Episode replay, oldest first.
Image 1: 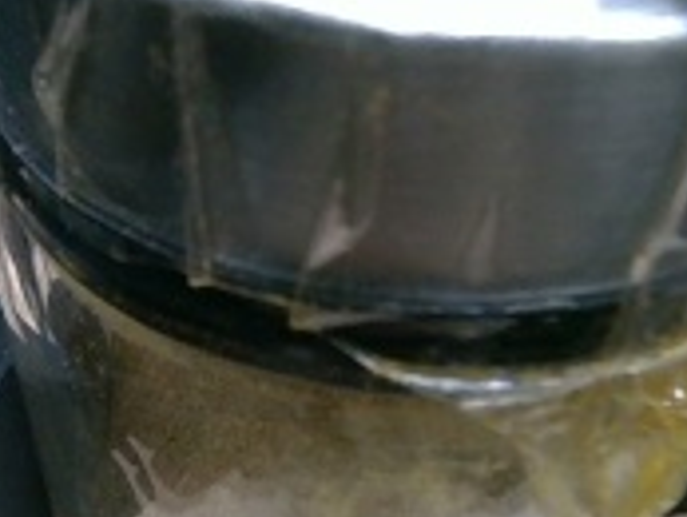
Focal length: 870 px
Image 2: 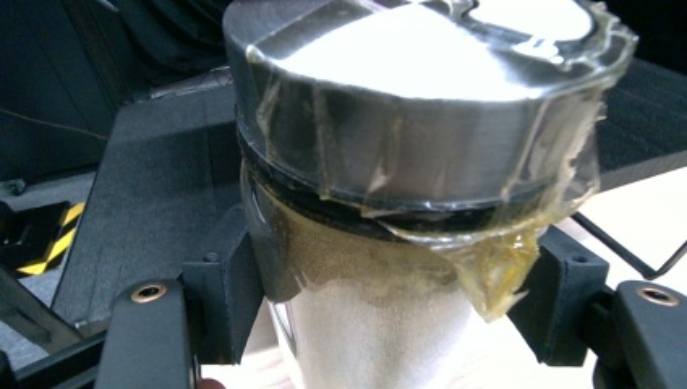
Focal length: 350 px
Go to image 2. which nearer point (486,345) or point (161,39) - Point (486,345)
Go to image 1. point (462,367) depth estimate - 0.06 m
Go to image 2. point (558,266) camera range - 0.07 m
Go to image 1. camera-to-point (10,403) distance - 0.08 m
